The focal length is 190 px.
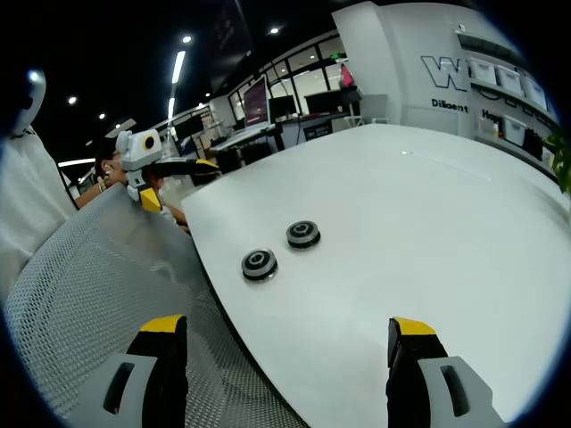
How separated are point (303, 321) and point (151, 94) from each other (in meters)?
4.80

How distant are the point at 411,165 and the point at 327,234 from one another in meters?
0.32

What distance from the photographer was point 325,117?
2.04m

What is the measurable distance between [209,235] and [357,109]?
105.25 inches

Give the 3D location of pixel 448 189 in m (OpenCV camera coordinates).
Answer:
(0.306, -0.072, 0.258)

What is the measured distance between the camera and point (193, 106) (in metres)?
4.32

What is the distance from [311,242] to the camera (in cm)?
23.2

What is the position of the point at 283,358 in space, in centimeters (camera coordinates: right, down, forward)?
(-0.4, 11.1, 13.2)

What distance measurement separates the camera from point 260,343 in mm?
148

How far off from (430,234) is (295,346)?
21.0cm

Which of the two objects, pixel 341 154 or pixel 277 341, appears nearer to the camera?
pixel 277 341

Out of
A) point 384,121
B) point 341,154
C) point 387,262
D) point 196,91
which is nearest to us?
point 387,262

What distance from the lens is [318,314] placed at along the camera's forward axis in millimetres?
161

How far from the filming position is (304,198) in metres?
0.35

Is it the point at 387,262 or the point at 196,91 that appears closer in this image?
the point at 387,262

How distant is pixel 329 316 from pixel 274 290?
0.223 ft

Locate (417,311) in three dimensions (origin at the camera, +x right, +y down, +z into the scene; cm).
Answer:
(11.8, 7.6, 12.9)

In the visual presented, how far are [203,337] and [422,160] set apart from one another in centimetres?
58.3

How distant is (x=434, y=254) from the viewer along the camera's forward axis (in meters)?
0.17

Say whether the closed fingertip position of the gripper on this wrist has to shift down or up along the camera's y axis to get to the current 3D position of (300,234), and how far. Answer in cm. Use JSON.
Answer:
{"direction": "up", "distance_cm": 5.2}

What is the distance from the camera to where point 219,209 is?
0.41 m

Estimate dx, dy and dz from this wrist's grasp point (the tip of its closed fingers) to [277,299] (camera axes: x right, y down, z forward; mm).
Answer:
(-14, 13, 61)

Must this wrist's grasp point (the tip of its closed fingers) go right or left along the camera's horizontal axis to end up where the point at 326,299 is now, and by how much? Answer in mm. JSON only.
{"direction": "right", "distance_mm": 33}

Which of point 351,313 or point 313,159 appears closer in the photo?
point 351,313

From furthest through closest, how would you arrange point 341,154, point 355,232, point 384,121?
point 384,121 → point 341,154 → point 355,232

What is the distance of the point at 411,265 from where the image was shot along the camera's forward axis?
171mm

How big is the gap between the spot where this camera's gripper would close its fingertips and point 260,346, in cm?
5.9
